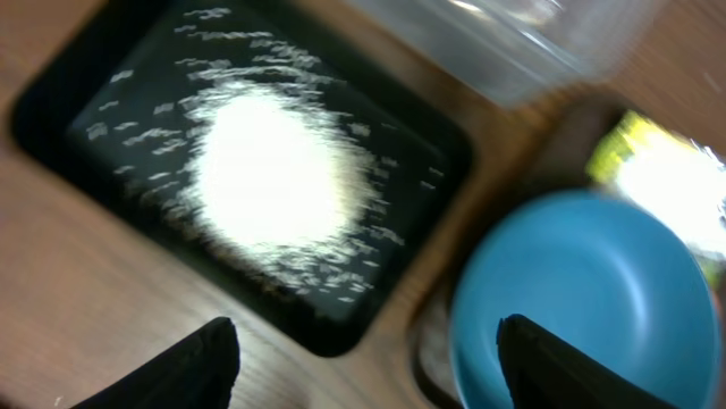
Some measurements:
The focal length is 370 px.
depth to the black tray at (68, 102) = 0.262 m
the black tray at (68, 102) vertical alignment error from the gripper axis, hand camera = Up: 0.023 m
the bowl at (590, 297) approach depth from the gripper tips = 0.169 m
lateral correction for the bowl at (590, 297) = Right
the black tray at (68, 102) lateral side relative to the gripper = Left
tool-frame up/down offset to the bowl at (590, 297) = Down: 0.130 m
